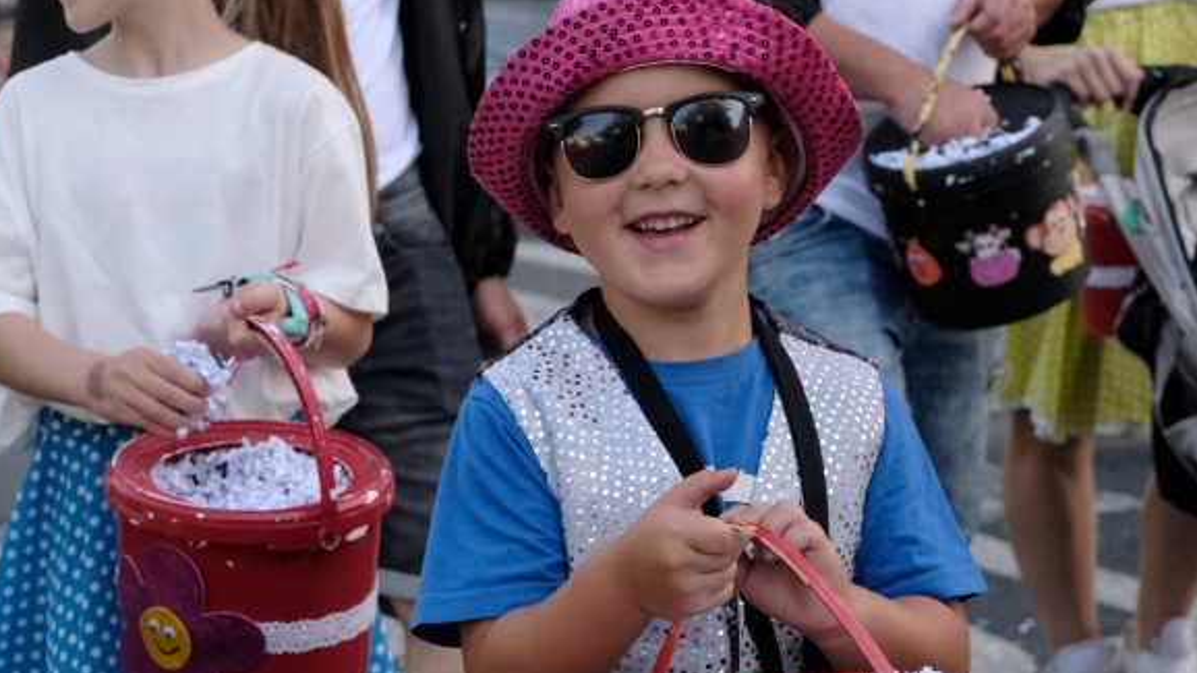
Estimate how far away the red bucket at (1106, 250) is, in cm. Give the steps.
Opposite edges: (1096, 182), (1096, 337)
True size ≈ 32.2 cm
Size in pixels = 337 − 182 = 155 px
Focal length ≈ 2240 px
Depth = focal length × true size / size in pixels = 2240 × 32.2 / 155 = 465.3 cm
